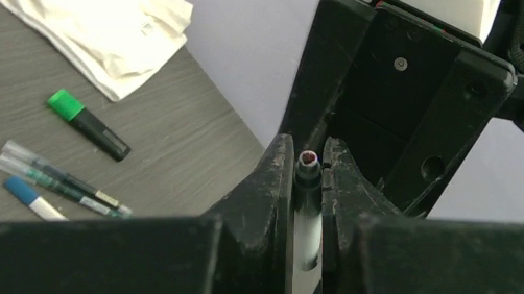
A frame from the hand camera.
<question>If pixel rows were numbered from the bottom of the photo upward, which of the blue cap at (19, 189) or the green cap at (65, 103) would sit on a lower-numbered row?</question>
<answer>the blue cap</answer>
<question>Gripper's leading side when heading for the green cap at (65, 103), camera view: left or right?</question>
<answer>left</answer>
